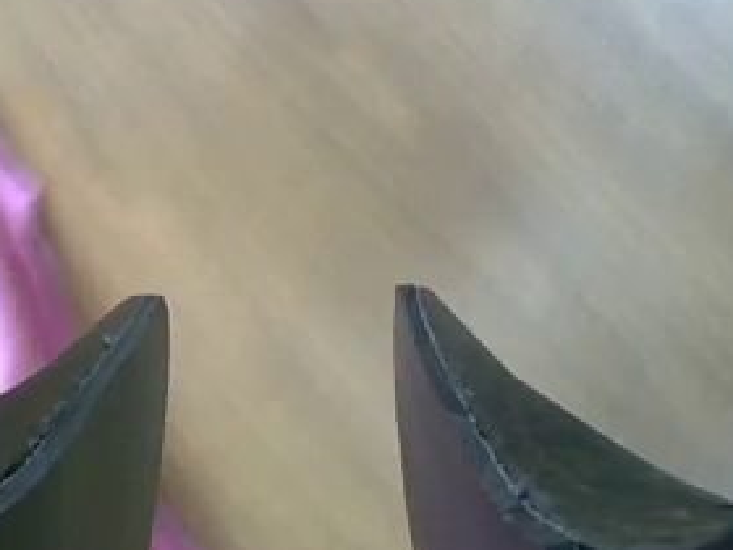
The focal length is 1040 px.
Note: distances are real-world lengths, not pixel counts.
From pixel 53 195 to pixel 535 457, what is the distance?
0.279 meters

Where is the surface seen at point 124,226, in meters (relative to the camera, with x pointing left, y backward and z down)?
(0.076, -0.321, -0.015)

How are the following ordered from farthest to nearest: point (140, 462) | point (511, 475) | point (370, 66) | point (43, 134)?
point (43, 134), point (370, 66), point (140, 462), point (511, 475)

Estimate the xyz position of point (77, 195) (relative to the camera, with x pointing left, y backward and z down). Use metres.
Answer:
(0.094, -0.331, -0.026)

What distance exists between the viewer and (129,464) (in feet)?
0.380

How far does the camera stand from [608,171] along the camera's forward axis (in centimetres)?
23.5

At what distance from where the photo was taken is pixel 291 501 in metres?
0.297

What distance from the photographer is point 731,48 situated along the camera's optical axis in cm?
21.7

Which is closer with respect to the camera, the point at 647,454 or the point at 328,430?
the point at 647,454

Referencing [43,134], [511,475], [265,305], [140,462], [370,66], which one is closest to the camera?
[511,475]

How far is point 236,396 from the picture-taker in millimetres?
304

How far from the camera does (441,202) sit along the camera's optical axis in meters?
0.259

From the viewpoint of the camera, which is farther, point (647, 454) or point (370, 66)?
point (370, 66)

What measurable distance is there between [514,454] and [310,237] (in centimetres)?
19.8

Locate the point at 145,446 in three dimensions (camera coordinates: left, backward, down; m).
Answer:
(0.027, -0.126, 0.020)

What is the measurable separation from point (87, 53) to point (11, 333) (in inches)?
3.60

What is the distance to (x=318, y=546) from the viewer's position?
29.4 cm

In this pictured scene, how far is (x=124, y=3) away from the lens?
31.1cm

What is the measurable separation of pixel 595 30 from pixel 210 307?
0.452 feet

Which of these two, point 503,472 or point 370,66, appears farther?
point 370,66

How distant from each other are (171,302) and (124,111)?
0.061 meters

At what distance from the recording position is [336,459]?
28.6 centimetres

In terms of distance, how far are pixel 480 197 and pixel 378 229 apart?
3.1 cm
